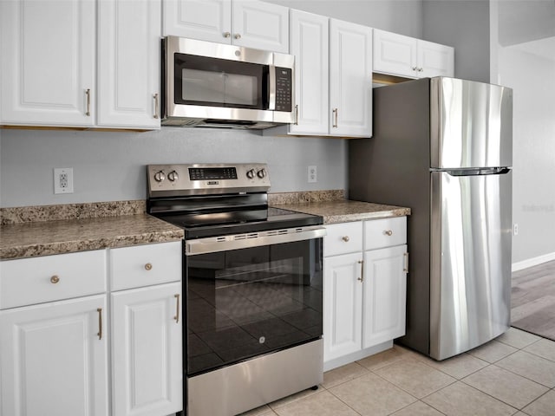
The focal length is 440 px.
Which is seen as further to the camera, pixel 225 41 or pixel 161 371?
pixel 225 41

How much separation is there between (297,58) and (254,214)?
92 cm

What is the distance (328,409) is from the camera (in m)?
2.10

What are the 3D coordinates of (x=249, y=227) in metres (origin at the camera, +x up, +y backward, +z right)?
(-0.09, -1.96, -0.13)

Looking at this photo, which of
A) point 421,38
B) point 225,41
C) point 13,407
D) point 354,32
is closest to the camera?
point 13,407

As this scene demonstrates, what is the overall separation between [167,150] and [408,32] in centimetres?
219

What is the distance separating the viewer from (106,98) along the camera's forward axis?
1.93 m

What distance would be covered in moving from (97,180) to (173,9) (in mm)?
913

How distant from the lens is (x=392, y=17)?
3330 millimetres

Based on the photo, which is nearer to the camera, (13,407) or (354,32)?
(13,407)

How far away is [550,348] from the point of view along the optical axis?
9.05 ft

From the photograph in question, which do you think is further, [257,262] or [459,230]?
[459,230]

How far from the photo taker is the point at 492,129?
2.69 metres

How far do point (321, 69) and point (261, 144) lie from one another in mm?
571

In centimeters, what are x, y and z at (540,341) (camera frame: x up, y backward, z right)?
(-87, -286, 171)

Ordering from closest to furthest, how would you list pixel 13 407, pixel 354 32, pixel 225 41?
pixel 13 407 → pixel 225 41 → pixel 354 32

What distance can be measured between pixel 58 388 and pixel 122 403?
0.86 ft

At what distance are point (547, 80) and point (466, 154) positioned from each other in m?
3.32

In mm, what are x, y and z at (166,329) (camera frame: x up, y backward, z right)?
(-504, -1816, -457)

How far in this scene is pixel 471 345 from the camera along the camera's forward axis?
105 inches

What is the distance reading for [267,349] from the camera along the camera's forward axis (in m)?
2.09

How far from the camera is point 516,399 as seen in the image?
7.11 ft

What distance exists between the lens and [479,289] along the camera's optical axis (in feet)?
8.80
